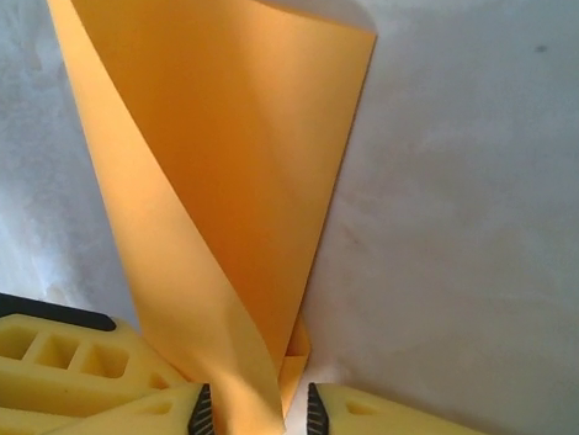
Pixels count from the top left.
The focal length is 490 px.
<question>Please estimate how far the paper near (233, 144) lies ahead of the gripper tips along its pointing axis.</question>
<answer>1.6 centimetres</answer>
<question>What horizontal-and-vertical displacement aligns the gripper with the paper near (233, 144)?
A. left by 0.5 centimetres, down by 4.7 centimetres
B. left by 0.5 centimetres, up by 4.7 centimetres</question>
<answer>B. left by 0.5 centimetres, up by 4.7 centimetres</answer>
